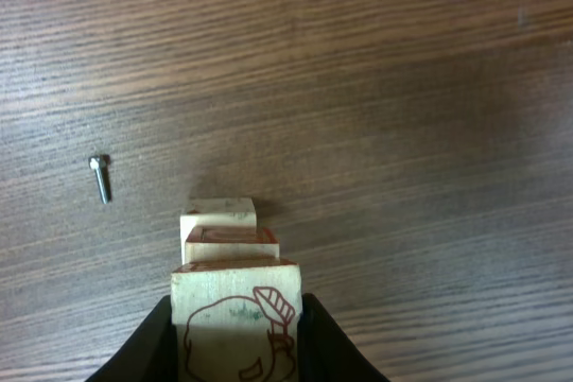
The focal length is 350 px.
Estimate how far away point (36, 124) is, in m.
0.155
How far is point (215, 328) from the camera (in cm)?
8.0
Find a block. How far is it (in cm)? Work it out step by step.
Location: (236, 297)
Opposite edges: (173, 324), (298, 318)
Size in the image = √((298 − 173)² + (324 − 318)²) = 125 px
Physical size ≈ 2.9 cm
Distance = focal length × physical size ÷ size in the image = 350 × 2.9 ÷ 125 = 8.1 cm
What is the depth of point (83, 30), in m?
0.149
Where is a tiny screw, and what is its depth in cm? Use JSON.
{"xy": [96, 160], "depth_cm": 15.4}
